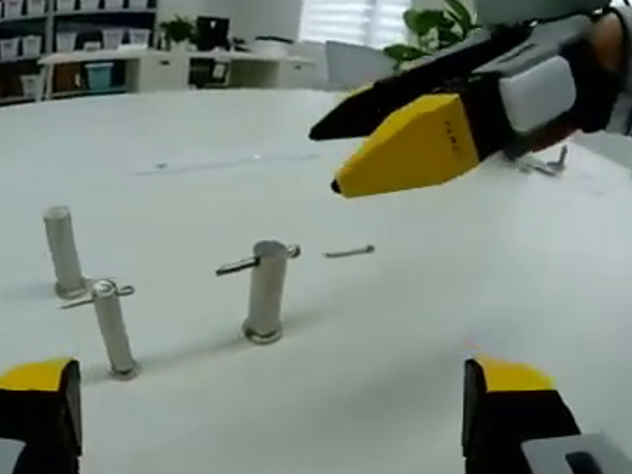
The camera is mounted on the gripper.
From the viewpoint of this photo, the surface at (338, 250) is 33.7 cm away.
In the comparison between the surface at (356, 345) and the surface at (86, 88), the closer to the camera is the surface at (356, 345).
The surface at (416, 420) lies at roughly 19.0 cm from the camera.
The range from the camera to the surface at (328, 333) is 24.3 cm.
